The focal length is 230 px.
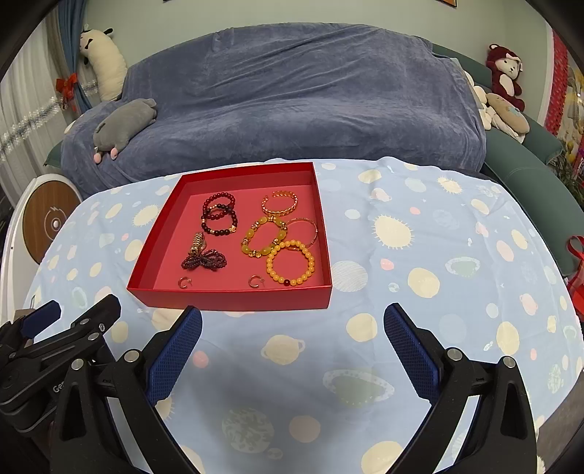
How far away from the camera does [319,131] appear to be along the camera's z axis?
785 millimetres

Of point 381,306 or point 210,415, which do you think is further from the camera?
point 381,306

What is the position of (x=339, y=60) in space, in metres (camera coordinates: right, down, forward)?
(0.249, -0.988, 0.889)

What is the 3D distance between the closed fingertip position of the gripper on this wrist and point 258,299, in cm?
10.4

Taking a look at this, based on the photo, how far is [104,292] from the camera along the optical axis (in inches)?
10.51

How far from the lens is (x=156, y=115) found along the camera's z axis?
1.015m

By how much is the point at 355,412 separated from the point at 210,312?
7.65 inches

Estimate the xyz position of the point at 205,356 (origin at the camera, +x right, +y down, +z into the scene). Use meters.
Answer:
(-0.096, 0.121, 0.213)

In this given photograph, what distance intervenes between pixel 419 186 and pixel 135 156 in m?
1.095

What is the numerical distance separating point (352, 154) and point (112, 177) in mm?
1117

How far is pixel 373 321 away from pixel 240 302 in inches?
5.75

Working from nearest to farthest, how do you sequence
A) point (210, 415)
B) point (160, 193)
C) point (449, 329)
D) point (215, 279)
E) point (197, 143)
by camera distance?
point (210, 415), point (449, 329), point (215, 279), point (160, 193), point (197, 143)

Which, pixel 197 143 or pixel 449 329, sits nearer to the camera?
pixel 449 329

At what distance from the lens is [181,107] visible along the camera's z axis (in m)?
1.020

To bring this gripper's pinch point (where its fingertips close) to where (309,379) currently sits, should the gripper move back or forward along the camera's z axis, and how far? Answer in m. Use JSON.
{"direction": "forward", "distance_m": 0.066}

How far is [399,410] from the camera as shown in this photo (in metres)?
0.162

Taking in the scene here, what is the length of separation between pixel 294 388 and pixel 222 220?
10.61 inches

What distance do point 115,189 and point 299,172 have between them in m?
0.526

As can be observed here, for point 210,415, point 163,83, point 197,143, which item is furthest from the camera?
point 163,83

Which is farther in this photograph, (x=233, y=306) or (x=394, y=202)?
(x=394, y=202)

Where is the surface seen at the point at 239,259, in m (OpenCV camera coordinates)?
(-0.072, 0.019, 0.299)

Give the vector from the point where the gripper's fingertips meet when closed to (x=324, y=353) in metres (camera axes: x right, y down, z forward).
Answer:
(0.031, 0.074, 0.083)

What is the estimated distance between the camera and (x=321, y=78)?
3.000 feet

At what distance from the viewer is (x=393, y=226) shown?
323mm

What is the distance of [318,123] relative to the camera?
0.778 m

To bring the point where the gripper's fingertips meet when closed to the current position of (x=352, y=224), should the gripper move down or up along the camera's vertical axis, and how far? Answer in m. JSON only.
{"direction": "up", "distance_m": 0.068}

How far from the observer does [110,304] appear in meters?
0.116
